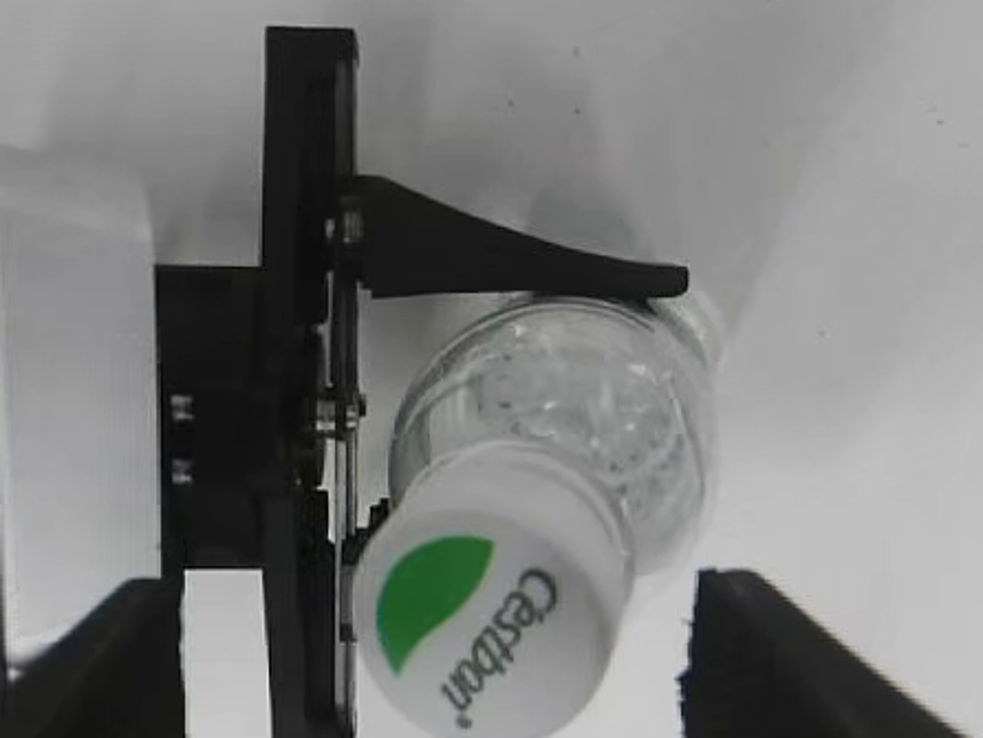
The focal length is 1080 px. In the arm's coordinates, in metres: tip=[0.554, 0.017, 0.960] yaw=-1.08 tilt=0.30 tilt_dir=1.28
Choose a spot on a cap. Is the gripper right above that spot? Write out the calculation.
Cap: pixel (488, 613)
Spot straight below the gripper: (450, 630)
Error right in the image ~ 0.004 m
Error up in the image ~ 0.003 m
Image right, in the arm's axes = (cos(yaw), sin(yaw)) = (cos(-1.08), sin(-1.08)) = (0.471, -0.882)
Image up, in the arm's axes = (-sin(yaw), cos(yaw)) = (0.882, 0.471)
Move = error right * image right + error up * image up = 0.004 * (0.471, -0.882) + 0.003 * (0.882, 0.471) = (0.005, -0.002) m
Target = tip + move = (0.554, 0.017) + (0.005, -0.002) = (0.559, 0.015) m
Length of the move = sqrt(0.005**2 + (-0.002)**2) = 0.005 m
Lined up (within 0.02 m)? 0.005 < 0.02, so yes
